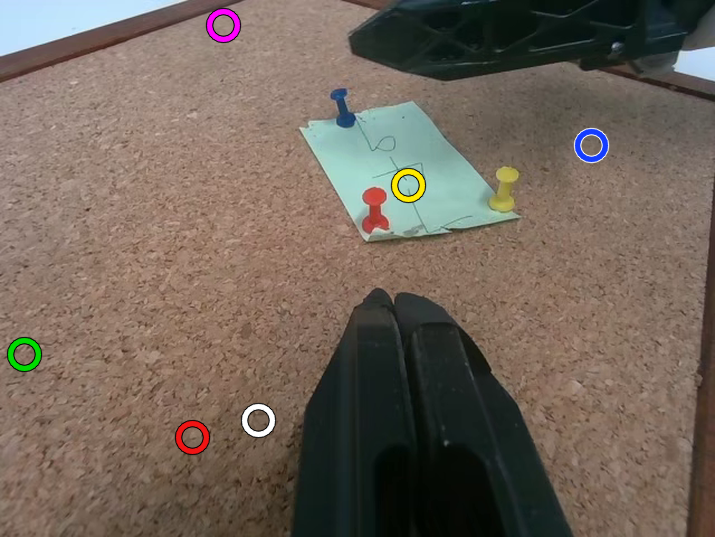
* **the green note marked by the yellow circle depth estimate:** 14.8 centimeters
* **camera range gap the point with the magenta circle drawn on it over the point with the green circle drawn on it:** 13.9 centimeters
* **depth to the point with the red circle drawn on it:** 8.8 centimeters
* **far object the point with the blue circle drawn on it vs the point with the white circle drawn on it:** the point with the blue circle drawn on it
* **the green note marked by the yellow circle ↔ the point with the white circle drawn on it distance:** 9.1 centimeters
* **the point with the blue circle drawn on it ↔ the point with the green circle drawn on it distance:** 19.7 centimeters
